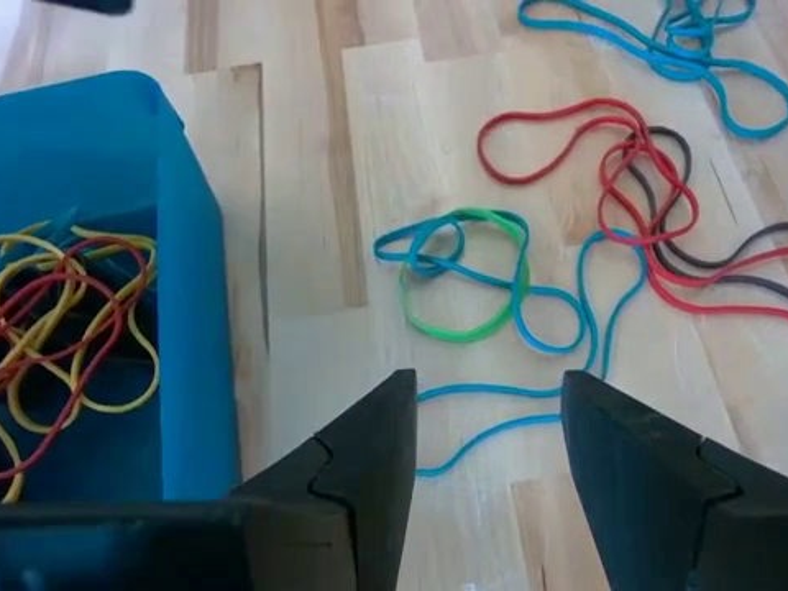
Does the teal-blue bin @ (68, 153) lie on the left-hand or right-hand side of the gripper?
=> left
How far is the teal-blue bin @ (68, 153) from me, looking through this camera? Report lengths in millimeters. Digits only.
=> 214
